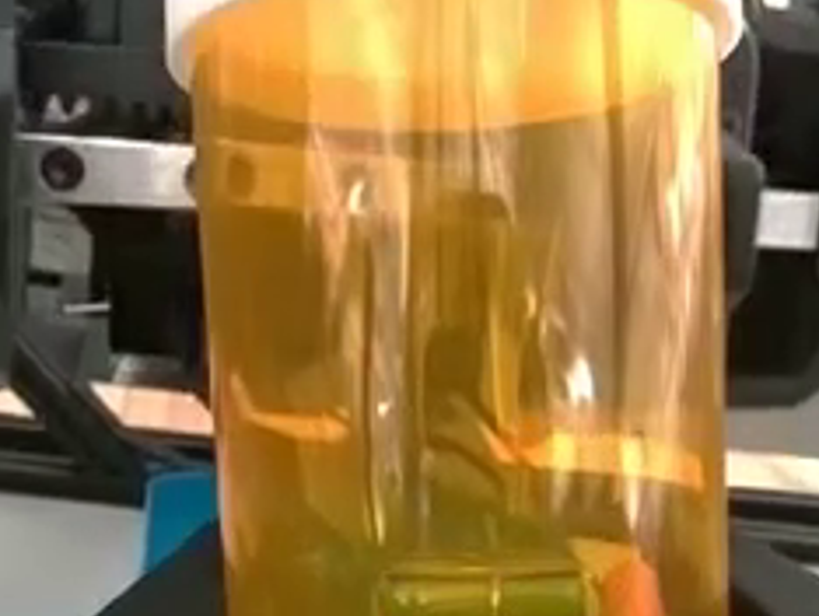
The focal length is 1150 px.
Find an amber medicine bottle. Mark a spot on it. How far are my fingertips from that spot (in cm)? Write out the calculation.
Where the fingertips would meet: at (481, 576), depth ≈ 10.9 cm
Amber medicine bottle: at (449, 355), depth ≈ 8.0 cm
Ahead = object depth − fingertip depth = 8.0 − 10.9 = -2.9 cm
Right of the fingertips ≈ -0.5 cm
Down from the fingertips ≈ -2.0 cm
Distance = √(ahead² + right² + down²) = √((-2.9)² + (-0.5)² + (-2.0)²) = 3.6 cm
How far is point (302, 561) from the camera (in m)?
0.083
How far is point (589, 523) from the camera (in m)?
0.081
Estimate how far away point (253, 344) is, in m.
0.085
